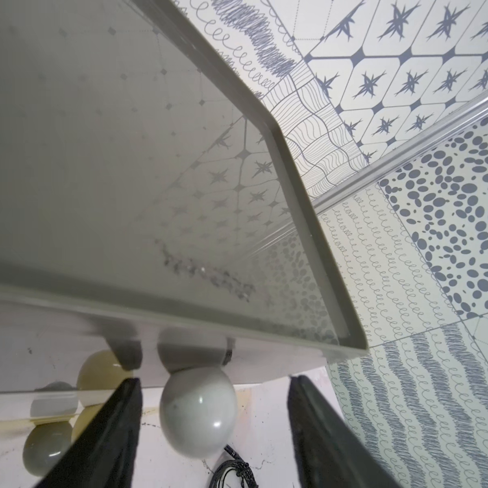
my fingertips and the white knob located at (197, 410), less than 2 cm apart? Yes.
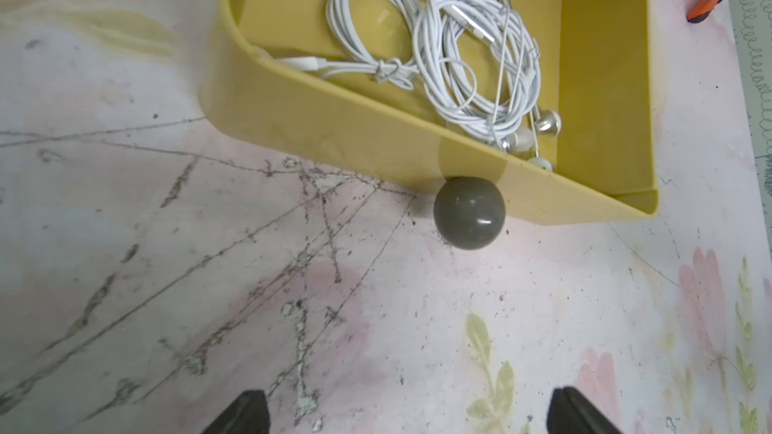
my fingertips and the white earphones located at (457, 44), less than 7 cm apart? No.
